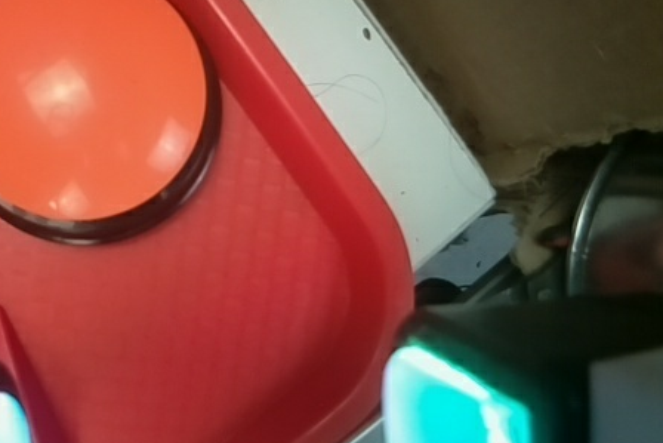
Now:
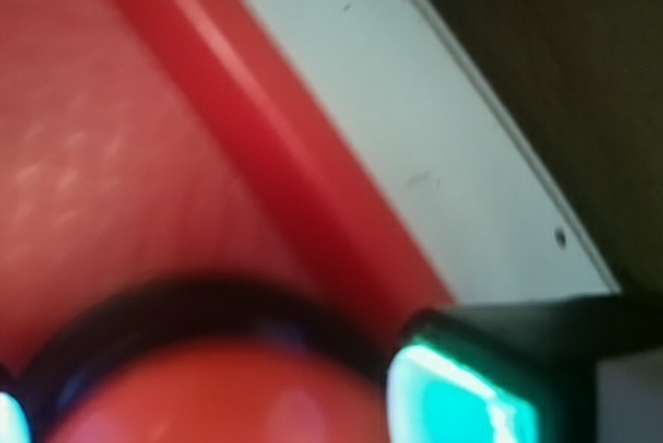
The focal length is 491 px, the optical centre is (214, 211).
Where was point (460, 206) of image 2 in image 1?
[296, 13]
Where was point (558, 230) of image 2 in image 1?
[365, 29]
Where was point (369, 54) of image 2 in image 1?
out of view
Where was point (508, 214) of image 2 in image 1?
[330, 20]
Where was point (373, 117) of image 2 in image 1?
out of view
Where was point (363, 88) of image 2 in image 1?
out of view
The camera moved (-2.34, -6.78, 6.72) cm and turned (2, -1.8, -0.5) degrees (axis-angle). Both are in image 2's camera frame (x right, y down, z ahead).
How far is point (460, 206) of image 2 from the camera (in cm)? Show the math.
Match in image 1: (296, 13)
Lens distortion: small
Without the rotation = (296, 13) rotated by (-2, 1.8, 0.5) degrees = (312, 32)
Parallax in y = 32 − 206 = -174 px
Pixels from centre = 32 − 211 = -179 px
Depth = (focal length × move down − pixels from centre × move ahead) / parallax = (491 × (-6.78) − (-179) × 6.72) / (-174) = (-3328.98 − (-1202.88)) / (-174) = -2126.1 / (-174) = 12.2 cm
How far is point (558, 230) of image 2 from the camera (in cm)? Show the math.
Match in image 1: (365, 29)
Lens distortion: too large to triangulate
Depth ≈ 12.3 cm
